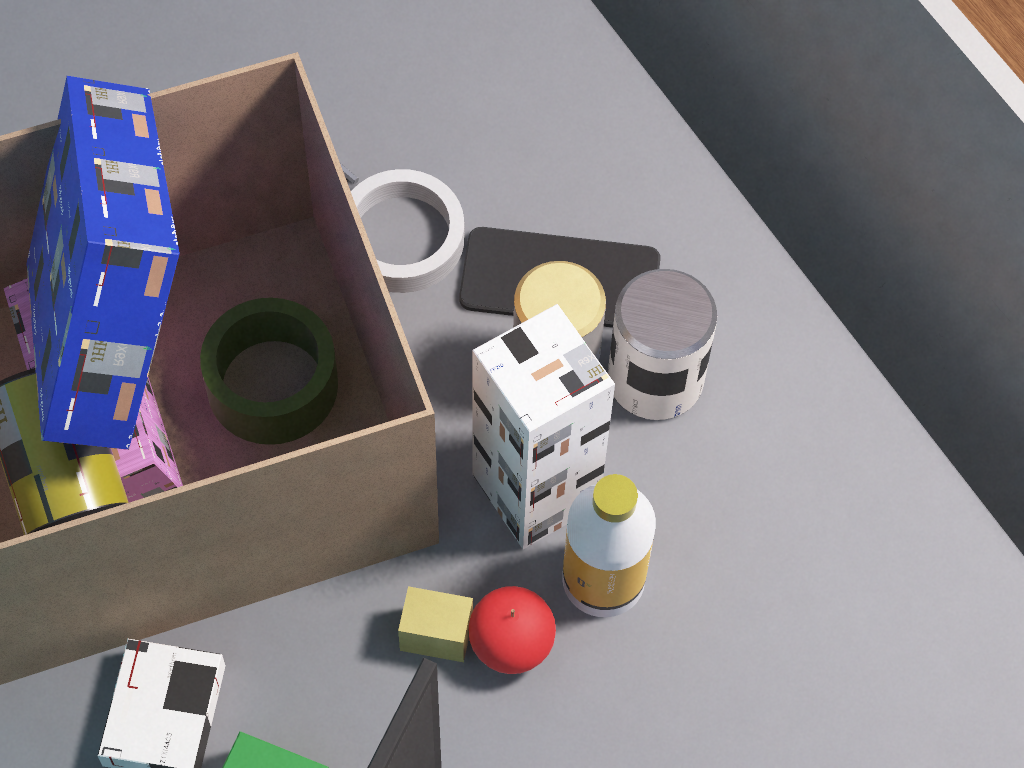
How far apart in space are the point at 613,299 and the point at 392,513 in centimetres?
27.9

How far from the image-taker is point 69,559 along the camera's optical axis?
144.1 centimetres

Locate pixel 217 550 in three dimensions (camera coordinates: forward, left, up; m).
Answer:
(1.510, 0.200, -0.113)

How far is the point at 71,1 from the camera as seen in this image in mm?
1850

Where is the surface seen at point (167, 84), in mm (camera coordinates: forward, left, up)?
(1814, 282, 245)

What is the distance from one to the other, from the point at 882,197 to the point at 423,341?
15.44 inches

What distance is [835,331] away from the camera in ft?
5.65

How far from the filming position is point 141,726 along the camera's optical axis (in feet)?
5.06

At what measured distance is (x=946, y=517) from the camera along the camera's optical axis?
165.2 centimetres

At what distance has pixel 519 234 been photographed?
1746 millimetres

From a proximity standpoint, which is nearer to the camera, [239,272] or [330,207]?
[330,207]

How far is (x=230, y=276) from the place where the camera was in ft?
5.68

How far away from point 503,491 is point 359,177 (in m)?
0.32

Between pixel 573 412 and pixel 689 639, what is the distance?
232mm

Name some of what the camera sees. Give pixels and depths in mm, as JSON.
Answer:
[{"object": "block", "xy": [435, 624], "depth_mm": 1564}, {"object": "bottle", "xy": [608, 547], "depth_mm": 1511}]

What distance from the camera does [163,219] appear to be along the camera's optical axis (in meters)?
1.42

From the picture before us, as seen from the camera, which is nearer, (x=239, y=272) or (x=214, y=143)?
(x=214, y=143)

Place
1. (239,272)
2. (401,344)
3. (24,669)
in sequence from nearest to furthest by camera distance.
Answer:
(401,344) → (24,669) → (239,272)
